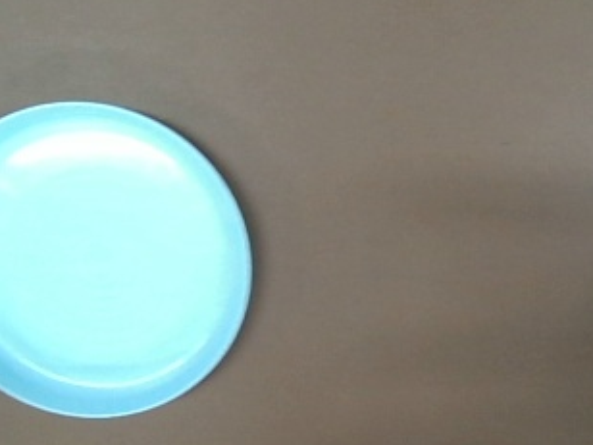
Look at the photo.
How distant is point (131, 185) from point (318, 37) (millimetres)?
140 millimetres.
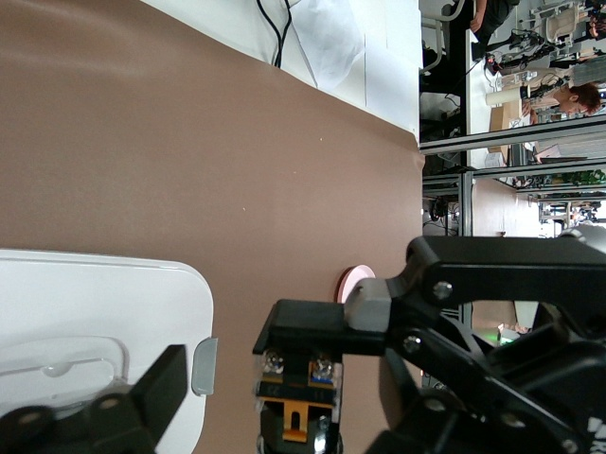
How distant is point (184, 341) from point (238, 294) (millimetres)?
256 millimetres.
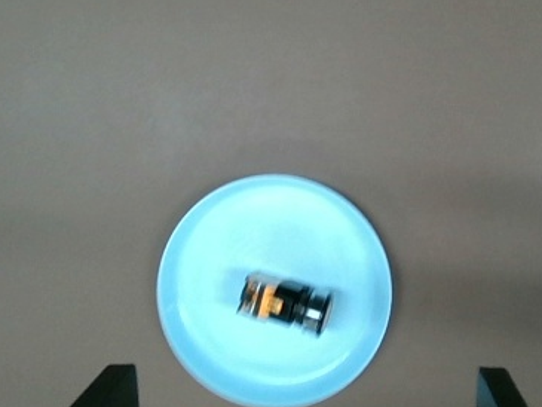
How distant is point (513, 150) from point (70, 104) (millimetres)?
365 millimetres.
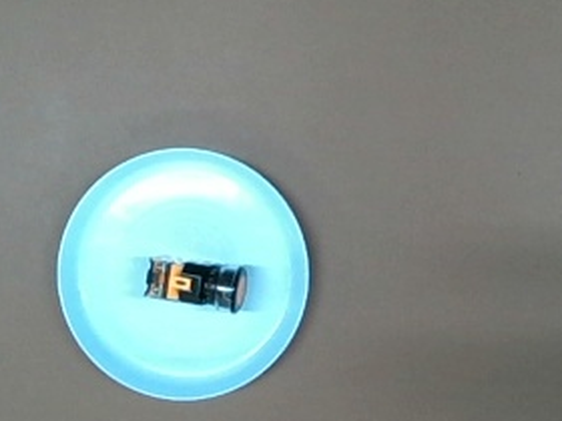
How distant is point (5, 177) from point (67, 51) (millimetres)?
108 millimetres.
